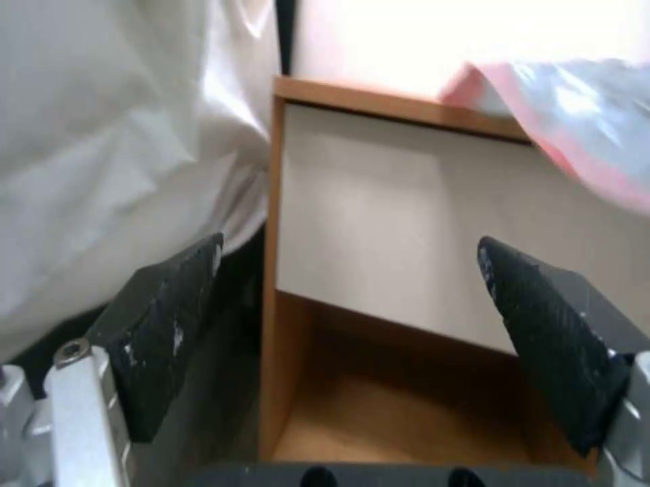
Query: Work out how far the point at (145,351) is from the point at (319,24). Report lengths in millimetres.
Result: ~589 millimetres.
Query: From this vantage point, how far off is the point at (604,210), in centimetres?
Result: ~25.7 centimetres.
